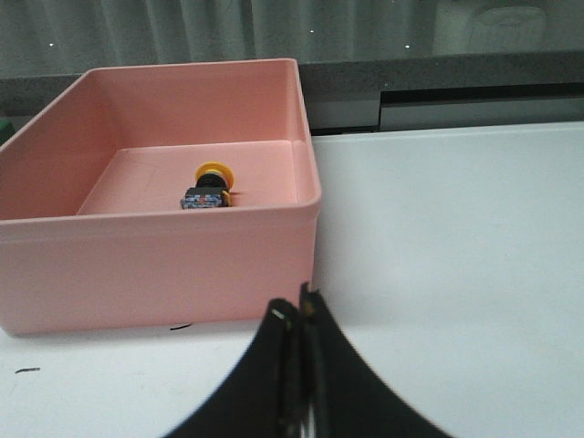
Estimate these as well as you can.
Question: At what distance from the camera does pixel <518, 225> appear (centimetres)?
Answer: 41.0 cm

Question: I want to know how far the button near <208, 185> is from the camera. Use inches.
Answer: 17.0 in

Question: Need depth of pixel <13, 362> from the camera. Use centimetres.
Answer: 30.5 cm

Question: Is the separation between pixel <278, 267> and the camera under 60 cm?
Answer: yes

